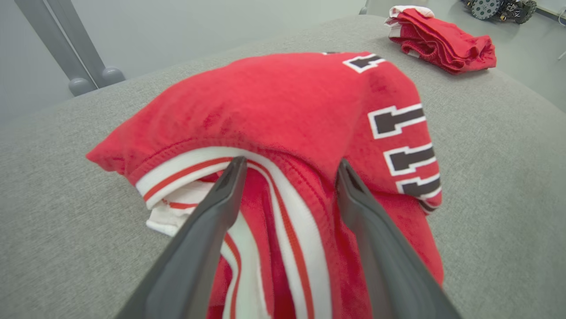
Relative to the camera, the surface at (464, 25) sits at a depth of 183 cm.
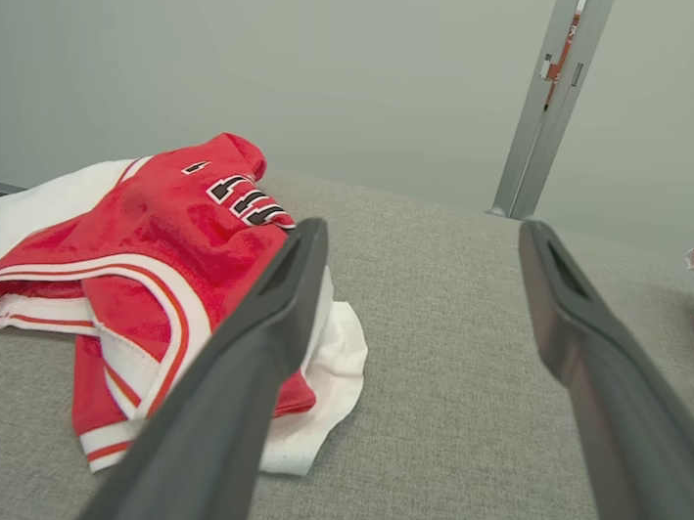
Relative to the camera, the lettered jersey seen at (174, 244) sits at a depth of 29 cm.
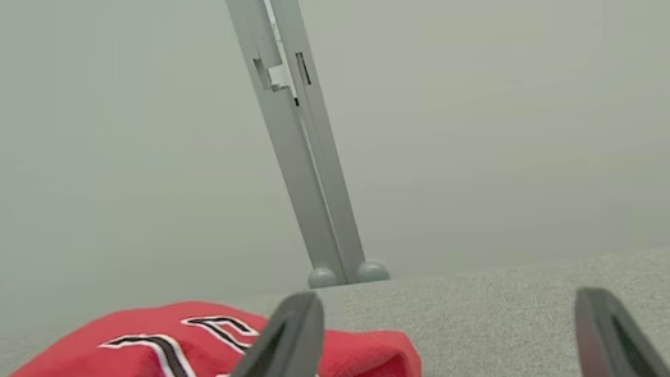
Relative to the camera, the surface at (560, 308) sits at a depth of 37 cm.
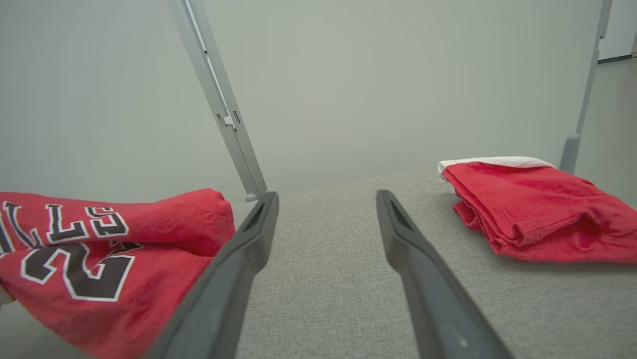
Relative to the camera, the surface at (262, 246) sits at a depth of 9 cm.
